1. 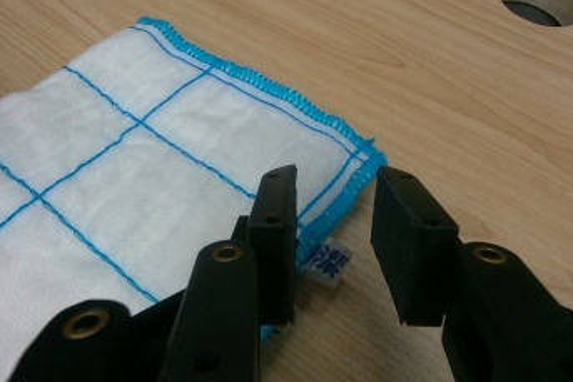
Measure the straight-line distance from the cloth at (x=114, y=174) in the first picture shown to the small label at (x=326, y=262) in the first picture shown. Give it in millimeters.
89 millimetres

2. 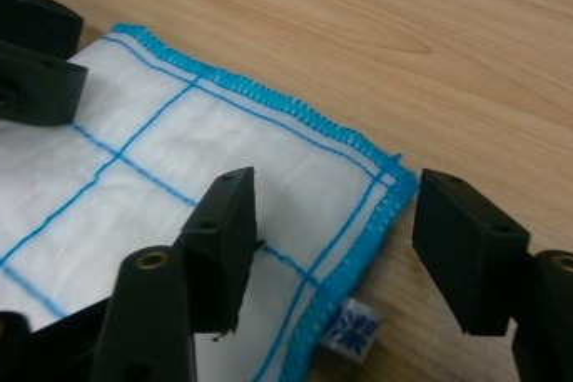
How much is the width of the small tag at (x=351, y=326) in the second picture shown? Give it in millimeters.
12 millimetres

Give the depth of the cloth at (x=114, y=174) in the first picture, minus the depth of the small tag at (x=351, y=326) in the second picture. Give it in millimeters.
41 millimetres

